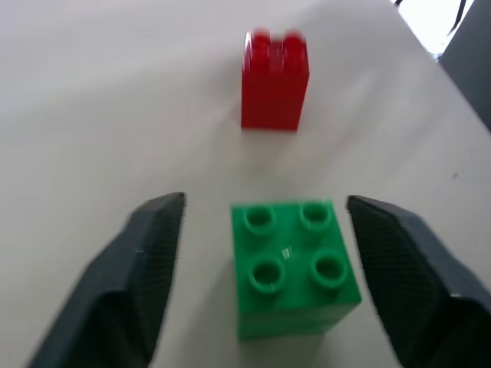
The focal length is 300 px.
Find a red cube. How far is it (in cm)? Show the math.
Location: (275, 67)
Edges: (273, 129), (277, 38)
Span in the image = √((277 − 273)² + (129 − 38)²) = 91 px
Actual span ≈ 4.6 cm
Depth = focal length × actual span / span in the image = 300 × 4.6 / 91 = 15.2 cm
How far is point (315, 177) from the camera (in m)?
0.142
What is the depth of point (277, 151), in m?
0.152
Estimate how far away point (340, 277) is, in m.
0.077
